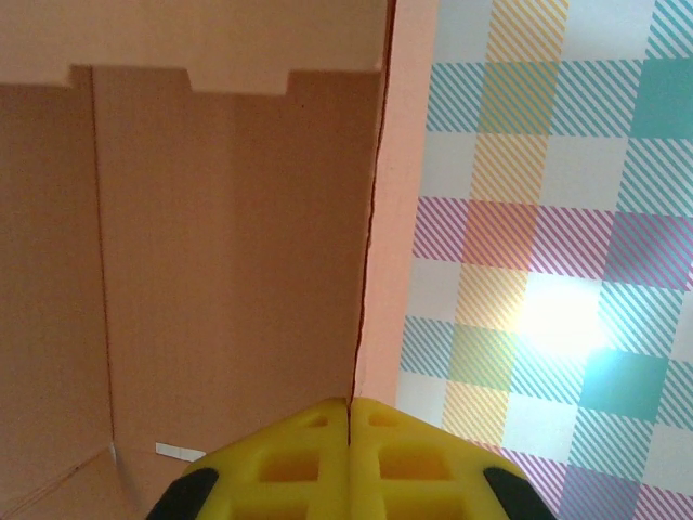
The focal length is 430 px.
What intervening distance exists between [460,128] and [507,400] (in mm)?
383

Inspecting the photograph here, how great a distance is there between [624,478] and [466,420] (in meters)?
0.210

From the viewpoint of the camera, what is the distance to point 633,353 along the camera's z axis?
21.09 inches

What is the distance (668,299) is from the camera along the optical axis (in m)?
0.514

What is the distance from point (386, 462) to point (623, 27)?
606mm

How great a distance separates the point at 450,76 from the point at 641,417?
1.663 ft

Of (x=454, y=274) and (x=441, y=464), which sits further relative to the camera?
(x=454, y=274)

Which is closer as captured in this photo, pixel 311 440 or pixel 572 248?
pixel 311 440

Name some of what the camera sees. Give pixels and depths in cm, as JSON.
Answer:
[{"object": "checked wall", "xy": [559, 324], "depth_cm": 56.0}]

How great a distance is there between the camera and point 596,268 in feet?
1.757

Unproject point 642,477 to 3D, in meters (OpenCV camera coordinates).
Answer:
(0.396, 0.283, 0.554)

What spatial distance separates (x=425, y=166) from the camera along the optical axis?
58.3 centimetres

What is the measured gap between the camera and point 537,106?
1.733ft

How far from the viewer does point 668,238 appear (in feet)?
1.654

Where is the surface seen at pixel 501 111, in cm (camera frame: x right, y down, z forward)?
(20.6, -19.3, 54.2)

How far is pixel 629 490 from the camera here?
56.3 cm

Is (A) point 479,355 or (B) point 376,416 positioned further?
(A) point 479,355

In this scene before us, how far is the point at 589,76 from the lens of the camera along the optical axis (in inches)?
19.90
